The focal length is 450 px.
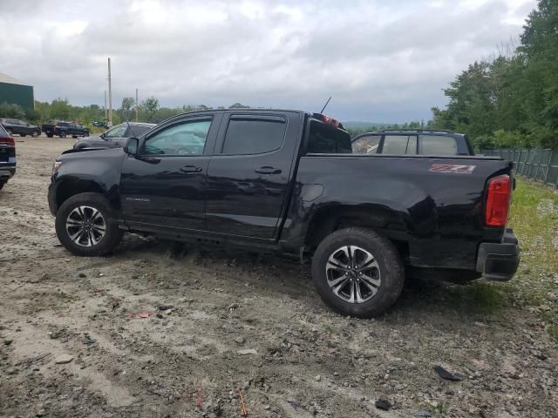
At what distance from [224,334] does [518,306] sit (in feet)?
9.86

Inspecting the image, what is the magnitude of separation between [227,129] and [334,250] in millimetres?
1816

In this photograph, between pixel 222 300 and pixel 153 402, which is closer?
pixel 153 402

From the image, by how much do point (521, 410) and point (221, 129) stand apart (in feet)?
12.0

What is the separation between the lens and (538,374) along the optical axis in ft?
10.7

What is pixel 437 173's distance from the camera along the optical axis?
370 centimetres

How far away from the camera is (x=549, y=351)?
3621mm

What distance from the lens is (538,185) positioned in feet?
59.8

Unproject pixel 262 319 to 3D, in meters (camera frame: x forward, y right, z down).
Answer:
(3.94, -0.14, 0.97)

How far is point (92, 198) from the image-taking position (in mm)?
5426

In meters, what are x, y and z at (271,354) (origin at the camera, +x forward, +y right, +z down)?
(3.32, -0.06, 1.09)

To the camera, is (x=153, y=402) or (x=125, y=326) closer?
(x=153, y=402)

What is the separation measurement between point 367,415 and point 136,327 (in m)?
1.98

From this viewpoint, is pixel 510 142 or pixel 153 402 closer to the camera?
pixel 153 402

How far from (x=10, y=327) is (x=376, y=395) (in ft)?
9.36

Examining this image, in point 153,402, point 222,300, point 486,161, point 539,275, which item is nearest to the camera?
point 153,402

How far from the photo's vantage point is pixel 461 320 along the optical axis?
4098mm

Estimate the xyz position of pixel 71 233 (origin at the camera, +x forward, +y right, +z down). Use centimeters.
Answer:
(553, -257, 31)

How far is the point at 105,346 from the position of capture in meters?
3.33

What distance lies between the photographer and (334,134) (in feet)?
17.0

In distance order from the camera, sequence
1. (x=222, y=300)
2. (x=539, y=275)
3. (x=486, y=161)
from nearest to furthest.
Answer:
1. (x=486, y=161)
2. (x=222, y=300)
3. (x=539, y=275)

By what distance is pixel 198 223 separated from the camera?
4.82 meters

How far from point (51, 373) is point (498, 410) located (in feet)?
9.43
